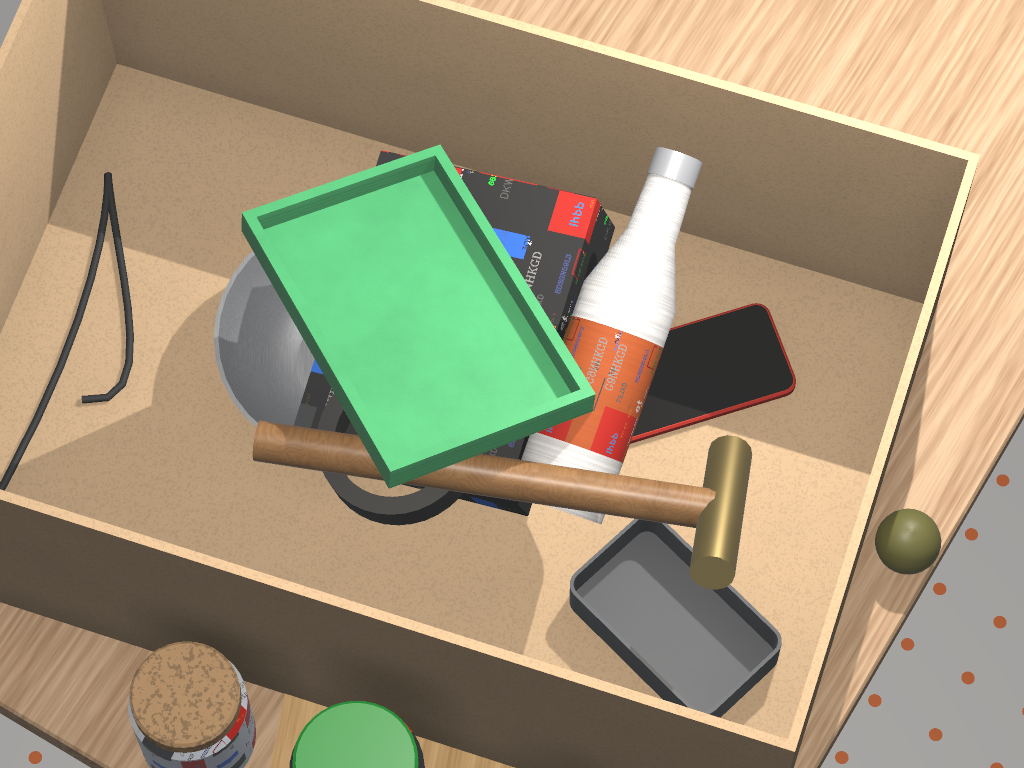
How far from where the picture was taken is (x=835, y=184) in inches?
80.69

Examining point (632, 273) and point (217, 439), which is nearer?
point (632, 273)

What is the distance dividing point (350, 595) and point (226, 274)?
0.247m

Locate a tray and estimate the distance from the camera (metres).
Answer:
[416,315], 1.966 metres

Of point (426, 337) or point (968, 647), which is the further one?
point (968, 647)

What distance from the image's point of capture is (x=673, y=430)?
2.127 m

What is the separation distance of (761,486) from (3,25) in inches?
43.93

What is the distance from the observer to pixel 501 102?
6.887 ft

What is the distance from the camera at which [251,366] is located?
6.974 ft

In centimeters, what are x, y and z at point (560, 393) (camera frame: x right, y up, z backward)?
(2.9, -0.6, -194.1)

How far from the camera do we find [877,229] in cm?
208.7

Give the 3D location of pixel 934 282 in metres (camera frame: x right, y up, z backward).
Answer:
(0.255, 0.061, -1.932)

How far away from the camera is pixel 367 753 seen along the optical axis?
1909 mm

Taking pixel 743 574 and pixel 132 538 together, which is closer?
pixel 132 538

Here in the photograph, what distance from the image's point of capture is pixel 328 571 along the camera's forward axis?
2.092 metres

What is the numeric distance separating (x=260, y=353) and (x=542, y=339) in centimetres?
25.9

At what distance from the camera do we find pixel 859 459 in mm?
2121

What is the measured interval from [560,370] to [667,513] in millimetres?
110
